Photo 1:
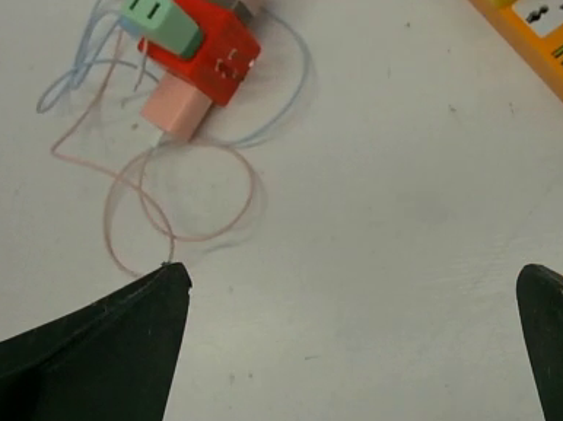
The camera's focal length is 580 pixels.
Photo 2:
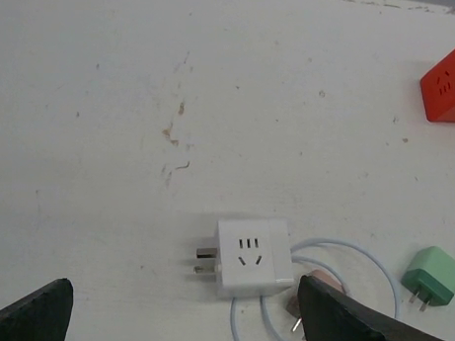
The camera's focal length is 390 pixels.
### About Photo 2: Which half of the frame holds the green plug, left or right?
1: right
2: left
1: right

